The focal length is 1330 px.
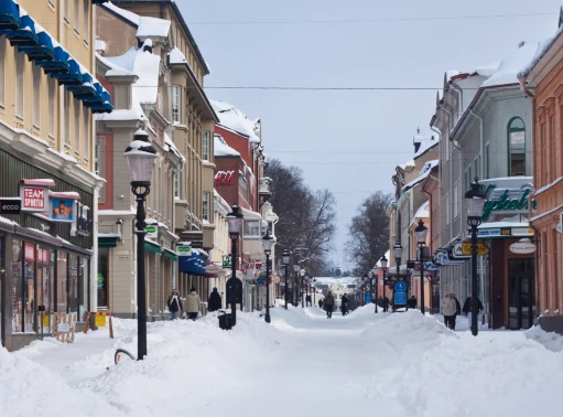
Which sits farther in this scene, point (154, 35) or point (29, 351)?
point (154, 35)

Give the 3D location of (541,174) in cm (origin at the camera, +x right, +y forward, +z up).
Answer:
(837, 4248, 108)

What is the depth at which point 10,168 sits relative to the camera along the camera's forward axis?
27.9 m

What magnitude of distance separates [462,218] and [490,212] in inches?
512

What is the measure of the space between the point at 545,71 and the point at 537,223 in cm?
558

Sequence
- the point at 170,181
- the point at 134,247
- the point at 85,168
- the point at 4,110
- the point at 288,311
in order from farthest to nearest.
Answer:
1. the point at 288,311
2. the point at 170,181
3. the point at 134,247
4. the point at 85,168
5. the point at 4,110

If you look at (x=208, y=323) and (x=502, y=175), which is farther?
(x=502, y=175)

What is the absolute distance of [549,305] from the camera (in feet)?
135

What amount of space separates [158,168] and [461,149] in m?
15.1

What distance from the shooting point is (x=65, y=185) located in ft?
116

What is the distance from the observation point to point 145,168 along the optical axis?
1932 cm

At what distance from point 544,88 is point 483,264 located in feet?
48.5

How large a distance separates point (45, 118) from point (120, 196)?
1803cm

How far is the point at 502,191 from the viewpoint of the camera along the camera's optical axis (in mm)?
49746

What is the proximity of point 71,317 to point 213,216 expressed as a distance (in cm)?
4303

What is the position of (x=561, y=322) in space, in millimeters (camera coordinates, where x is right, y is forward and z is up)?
(7954, 37574, -3245)

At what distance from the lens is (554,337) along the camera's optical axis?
117 ft

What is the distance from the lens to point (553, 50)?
37.2 meters

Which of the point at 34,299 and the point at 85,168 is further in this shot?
the point at 85,168

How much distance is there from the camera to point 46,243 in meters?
32.7

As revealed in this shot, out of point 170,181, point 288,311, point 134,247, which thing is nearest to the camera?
point 134,247

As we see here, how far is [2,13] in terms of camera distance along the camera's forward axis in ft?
81.2

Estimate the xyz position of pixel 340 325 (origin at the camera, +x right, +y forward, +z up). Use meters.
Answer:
(2.97, 66.37, -5.86)
